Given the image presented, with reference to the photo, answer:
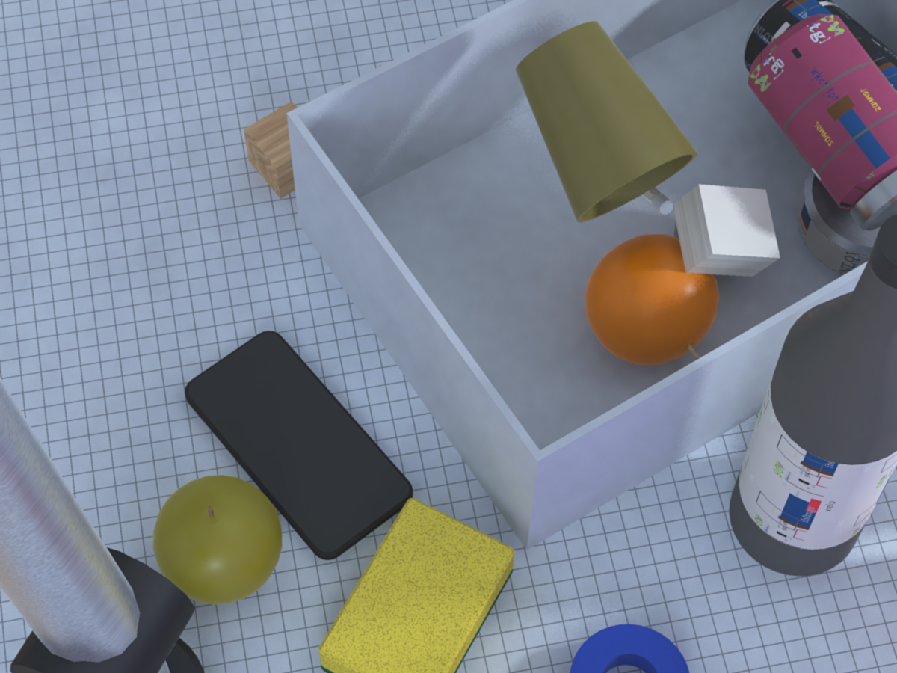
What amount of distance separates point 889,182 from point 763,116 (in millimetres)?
195

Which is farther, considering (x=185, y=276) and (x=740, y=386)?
(x=185, y=276)

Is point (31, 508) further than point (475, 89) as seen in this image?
No

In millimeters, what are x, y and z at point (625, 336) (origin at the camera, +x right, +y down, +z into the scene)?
(102, 0, 1083)

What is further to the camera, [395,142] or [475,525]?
[395,142]

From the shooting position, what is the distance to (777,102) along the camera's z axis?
1072 mm

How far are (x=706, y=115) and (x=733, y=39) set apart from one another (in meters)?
0.066

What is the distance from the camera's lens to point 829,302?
3.002 ft

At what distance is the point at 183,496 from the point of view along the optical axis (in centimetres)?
102.6

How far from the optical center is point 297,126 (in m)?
1.073

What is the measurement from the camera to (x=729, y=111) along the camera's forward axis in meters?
1.225

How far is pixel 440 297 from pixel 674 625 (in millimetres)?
249

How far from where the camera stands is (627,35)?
1.220 m

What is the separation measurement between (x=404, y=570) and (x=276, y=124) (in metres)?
0.307

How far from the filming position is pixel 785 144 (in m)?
1.213

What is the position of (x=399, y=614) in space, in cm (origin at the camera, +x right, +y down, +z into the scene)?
(-2.7, 15.2, 102.6)

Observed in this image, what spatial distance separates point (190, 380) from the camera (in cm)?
112.0
